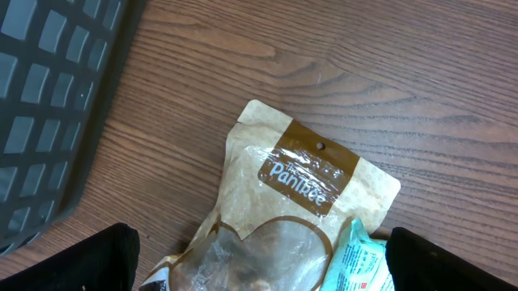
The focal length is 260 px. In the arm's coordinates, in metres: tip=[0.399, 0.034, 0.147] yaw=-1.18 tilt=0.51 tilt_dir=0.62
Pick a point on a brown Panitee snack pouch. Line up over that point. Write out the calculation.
Brown Panitee snack pouch: pixel (301, 186)
Going straight down, the gripper lands at: (278, 192)
Error right in the picture ≈ 0.019 m
Error up in the picture ≈ 0.005 m
Picture right, in the arm's axes = (cos(yaw), sin(yaw)) = (cos(-1.18), sin(-1.18)) = (0.381, -0.925)
Picture up, in the arm's axes = (-sin(yaw), cos(yaw)) = (0.925, 0.381)
Move = error right · picture right + error up · picture up = 0.019 · (0.381, -0.925) + 0.005 · (0.925, 0.381) = (0.012, -0.016) m
Goal = tip + move = (0.399, 0.034) + (0.012, -0.016) = (0.411, 0.018) m
Length of the move = √(0.012² + (-0.016)²) = 0.02000 m
Lined up already (within 0.02 m)? 0.02000 ≥ 0.02, so no
